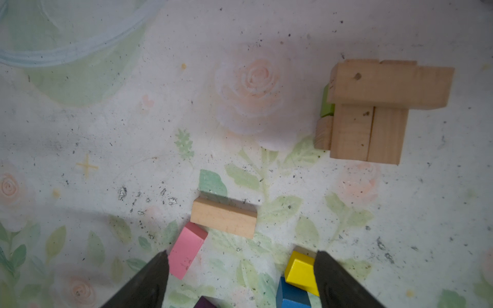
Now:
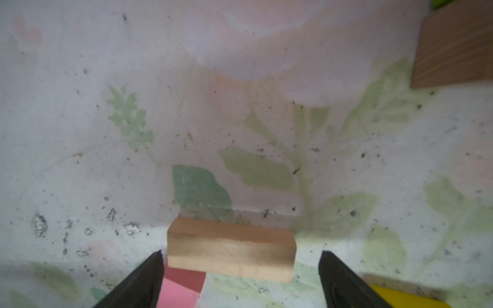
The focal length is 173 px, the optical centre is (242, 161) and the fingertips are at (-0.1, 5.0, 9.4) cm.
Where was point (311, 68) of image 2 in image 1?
[270, 133]
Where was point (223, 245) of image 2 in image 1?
[220, 212]
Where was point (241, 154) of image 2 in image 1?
[235, 168]
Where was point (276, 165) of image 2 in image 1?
[251, 176]
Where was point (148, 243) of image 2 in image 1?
[179, 211]
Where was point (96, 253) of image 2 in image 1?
[149, 213]
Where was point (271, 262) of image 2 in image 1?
[243, 225]
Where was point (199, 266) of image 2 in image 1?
[206, 223]
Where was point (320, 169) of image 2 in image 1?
[273, 180]
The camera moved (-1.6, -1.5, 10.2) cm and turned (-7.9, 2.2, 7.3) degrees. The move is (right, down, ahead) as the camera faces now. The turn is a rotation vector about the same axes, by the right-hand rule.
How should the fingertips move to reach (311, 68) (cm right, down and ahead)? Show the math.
In image 1: (270, 133)
Lens distortion: small
Corrected for the turn = (270, 133) rotated by (7.9, -2.2, -7.3) degrees = (259, 105)
Parallax in x = 259 - 311 = -52 px
Pixels from centre = 259 - 242 = 17 px
Depth = (focal length * move right - pixels from centre * move ahead) / parallax = (173 * (-1.6) - 17 * 10.2) / (-52) = (-276.8 - 173.4) / (-52) = -450.2 / (-52) = 8.7 cm
Right of the camera ≈ 3.5 cm
Down from the camera ≈ -4.4 cm
Offset = (right, down, depth) - fingertips = (3.5, -4.4, 8.7) - (-0.1, 5.0, 9.4) = (3.6, -9.4, -0.7) cm
Would the fingertips close on that exact spot? no
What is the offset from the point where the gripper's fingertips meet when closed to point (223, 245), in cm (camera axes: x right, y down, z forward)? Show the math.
In image 1: (220, 212)
Lens distortion: small
Corrected for the turn = (220, 212) rotated by (7.9, -2.2, -7.3) degrees = (219, 190)
Parallax in y = 190 - 245 = -55 px
Pixels from centre = 190 - 161 = 29 px
Depth = (focal length * move down - pixels from centre * move ahead) / parallax = (173 * (-1.5) - 29 * 10.2) / (-55) = (-259.5 - 295.8) / (-55) = -555.3 / (-55) = 10.1 cm
Right of the camera ≈ -1.1 cm
Down from the camera ≈ 4.5 cm
Offset = (right, down, depth) - fingertips = (-1.1, 4.5, 10.1) - (-0.1, 5.0, 9.4) = (-1.0, -0.5, 0.7) cm
Would the fingertips close on that exact spot? maybe
